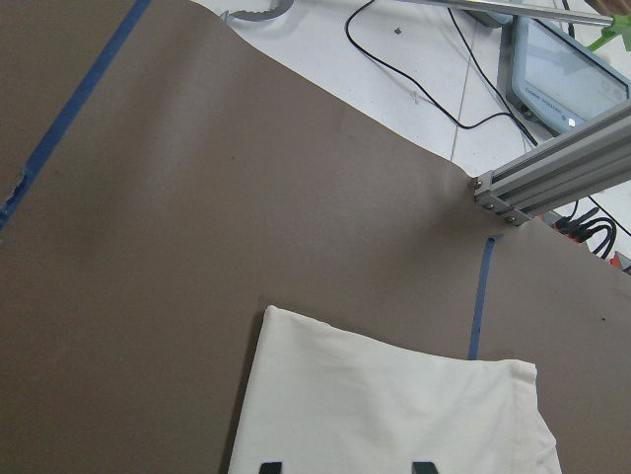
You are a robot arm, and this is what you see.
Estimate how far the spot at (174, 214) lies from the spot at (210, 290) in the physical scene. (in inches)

2.5 inches

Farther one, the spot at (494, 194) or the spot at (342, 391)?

The spot at (494, 194)

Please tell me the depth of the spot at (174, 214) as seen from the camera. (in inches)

13.6 inches

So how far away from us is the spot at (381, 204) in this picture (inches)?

17.2 inches

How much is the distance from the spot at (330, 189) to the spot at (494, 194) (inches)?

7.1 inches

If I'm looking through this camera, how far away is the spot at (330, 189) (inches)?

16.4 inches

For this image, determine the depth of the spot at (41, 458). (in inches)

10.6 inches

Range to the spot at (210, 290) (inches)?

13.5 inches

